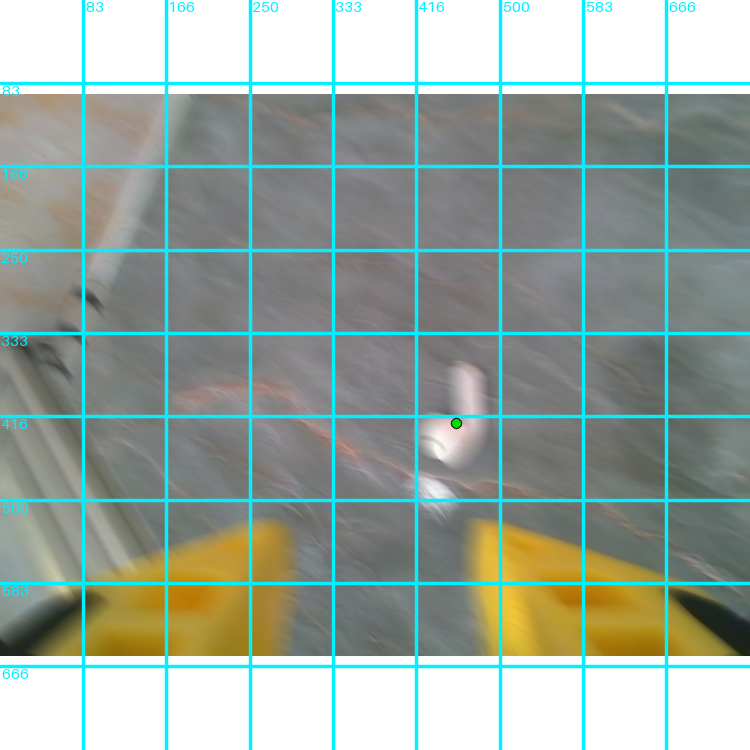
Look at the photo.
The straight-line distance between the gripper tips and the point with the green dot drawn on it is 6.7 centimeters.
